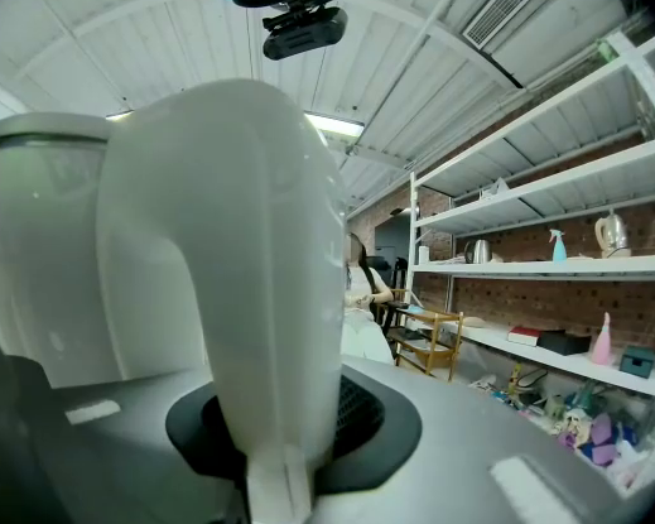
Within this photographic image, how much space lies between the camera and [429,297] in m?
2.21

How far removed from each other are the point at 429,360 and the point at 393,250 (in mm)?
1680

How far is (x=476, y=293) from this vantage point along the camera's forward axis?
1.62 metres

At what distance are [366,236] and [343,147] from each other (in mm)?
1996

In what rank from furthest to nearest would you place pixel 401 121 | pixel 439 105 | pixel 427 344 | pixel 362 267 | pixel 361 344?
pixel 401 121 → pixel 439 105 → pixel 362 267 → pixel 427 344 → pixel 361 344

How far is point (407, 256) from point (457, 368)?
1288mm

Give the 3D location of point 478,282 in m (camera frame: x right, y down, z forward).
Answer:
(1.456, 0.193, 1.620)

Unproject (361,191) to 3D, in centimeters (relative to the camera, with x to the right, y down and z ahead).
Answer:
(81.3, -163.7, 431.2)

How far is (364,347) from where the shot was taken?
0.99 meters

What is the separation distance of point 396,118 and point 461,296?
217.8 cm

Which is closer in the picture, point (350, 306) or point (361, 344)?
point (361, 344)

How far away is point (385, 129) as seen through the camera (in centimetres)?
223.8

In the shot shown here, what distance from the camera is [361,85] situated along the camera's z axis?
1.58 meters

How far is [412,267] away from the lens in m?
1.73

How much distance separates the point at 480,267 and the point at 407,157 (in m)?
2.45

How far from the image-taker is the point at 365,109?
1.92 metres

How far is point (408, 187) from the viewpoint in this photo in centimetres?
287.7

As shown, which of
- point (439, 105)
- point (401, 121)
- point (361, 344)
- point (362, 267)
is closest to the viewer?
point (361, 344)

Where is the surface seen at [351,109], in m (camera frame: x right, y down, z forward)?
(0.334, -1.819, 1.938)

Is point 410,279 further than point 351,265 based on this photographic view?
Yes

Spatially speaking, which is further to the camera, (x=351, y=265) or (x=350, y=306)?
(x=351, y=265)

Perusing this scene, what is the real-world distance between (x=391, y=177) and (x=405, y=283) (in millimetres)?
2022

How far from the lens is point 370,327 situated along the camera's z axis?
1.15m
